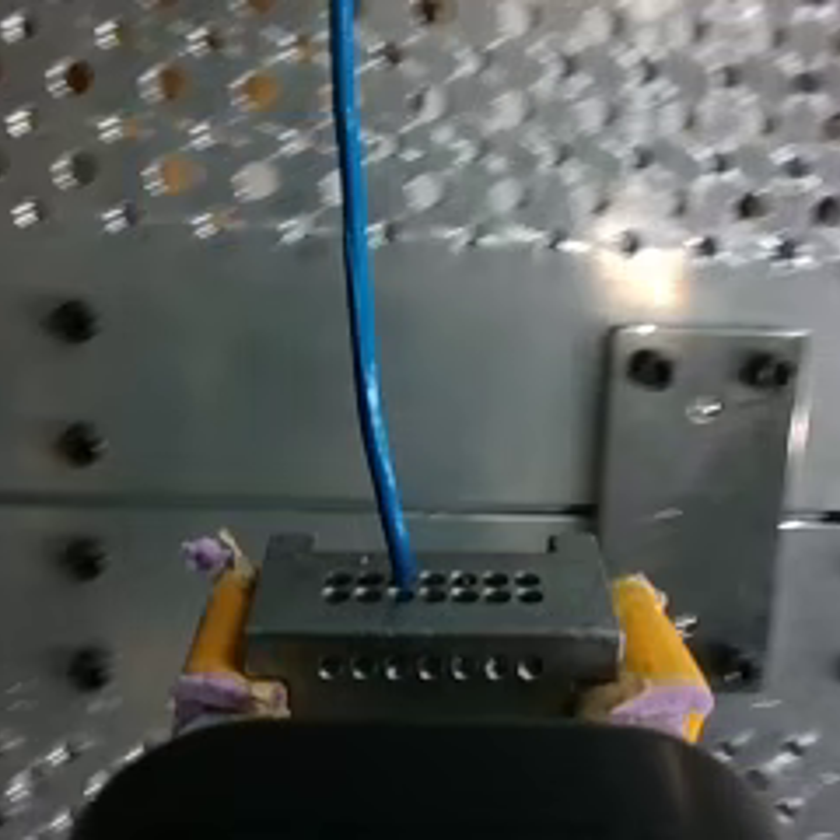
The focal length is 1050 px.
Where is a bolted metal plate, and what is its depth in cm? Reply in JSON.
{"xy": [701, 435], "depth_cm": 26.8}
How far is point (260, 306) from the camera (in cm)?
25.2
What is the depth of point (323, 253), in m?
0.25
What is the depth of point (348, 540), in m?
0.27
